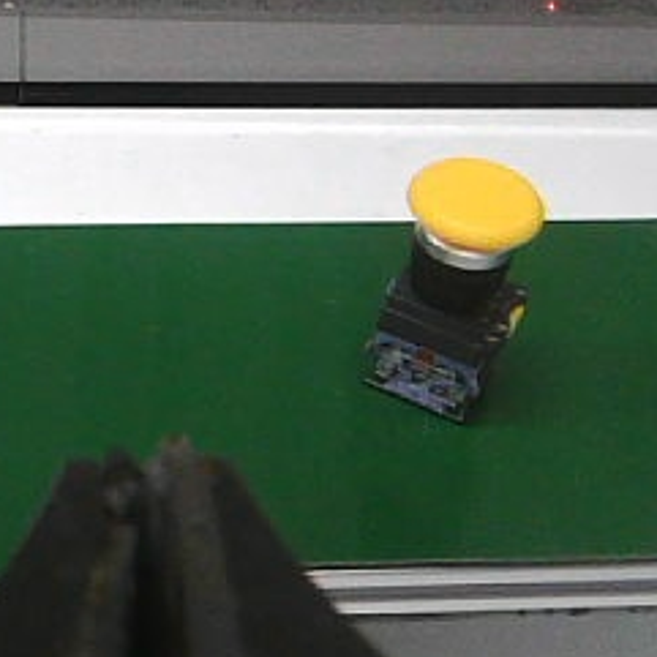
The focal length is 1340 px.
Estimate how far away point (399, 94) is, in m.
0.67
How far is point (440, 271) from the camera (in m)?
0.39
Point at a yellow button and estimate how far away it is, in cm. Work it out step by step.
Location: (475, 205)
Edge pixels: (410, 205), (543, 205)
Size in pixels = 543 - 410 = 133 px
True size ~ 3.9 cm
Depth = focal length * true size / size in pixels = 1340 * 3.9 / 133 = 39.3 cm
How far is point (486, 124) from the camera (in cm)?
65.9
